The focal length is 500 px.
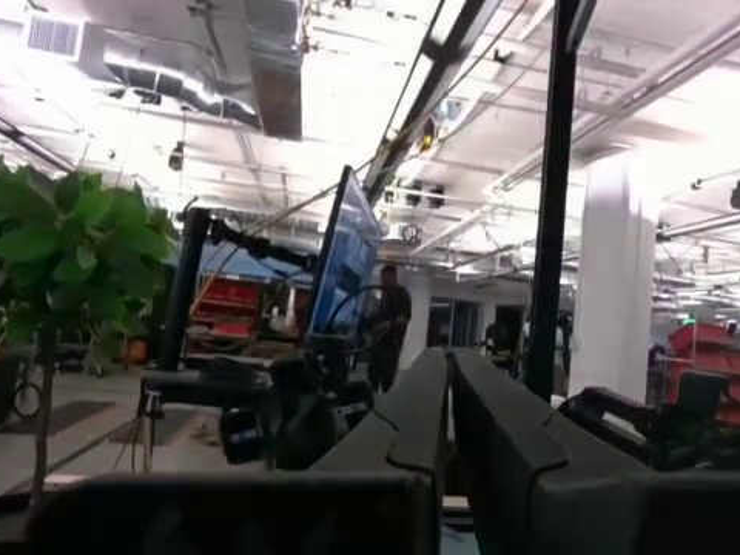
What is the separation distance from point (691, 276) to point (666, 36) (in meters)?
3.16

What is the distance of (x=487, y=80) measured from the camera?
336.0 cm

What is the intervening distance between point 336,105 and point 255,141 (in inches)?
43.64

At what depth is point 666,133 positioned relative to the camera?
3614mm

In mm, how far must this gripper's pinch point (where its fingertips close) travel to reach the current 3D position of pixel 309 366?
525

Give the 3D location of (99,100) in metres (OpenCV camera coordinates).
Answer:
(-2.172, -1.422, 4.166)

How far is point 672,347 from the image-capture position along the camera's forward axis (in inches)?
185.73

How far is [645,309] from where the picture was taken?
388.1 centimetres

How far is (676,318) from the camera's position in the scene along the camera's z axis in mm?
4967

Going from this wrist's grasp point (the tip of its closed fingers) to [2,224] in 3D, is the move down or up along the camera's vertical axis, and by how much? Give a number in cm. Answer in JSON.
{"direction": "up", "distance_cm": 6.1}

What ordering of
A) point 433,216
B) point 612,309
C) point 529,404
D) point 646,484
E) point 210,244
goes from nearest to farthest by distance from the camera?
point 646,484
point 529,404
point 210,244
point 612,309
point 433,216

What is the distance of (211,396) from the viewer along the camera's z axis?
1.13m

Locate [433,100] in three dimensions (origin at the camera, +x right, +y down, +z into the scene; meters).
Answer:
(0.344, -0.939, 2.650)

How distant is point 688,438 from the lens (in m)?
0.71

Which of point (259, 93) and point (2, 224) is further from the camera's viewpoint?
point (259, 93)

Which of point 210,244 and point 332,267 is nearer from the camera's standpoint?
point 332,267

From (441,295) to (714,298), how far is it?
2.85m

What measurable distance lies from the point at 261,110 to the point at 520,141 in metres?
2.05

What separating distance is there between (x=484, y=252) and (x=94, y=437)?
3.88 metres

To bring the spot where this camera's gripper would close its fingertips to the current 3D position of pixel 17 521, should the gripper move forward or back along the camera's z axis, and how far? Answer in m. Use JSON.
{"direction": "forward", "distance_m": 0.363}

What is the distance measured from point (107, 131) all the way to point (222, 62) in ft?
5.46

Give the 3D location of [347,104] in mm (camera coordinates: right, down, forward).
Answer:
(-166, -1332, 3870)

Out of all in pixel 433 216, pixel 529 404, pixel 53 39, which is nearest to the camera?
pixel 529 404

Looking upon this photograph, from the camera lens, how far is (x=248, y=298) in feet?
13.75

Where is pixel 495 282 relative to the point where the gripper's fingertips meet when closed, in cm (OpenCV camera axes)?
(132.8, 3.8, 515.4)

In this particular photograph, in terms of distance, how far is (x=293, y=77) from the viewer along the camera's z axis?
3295mm
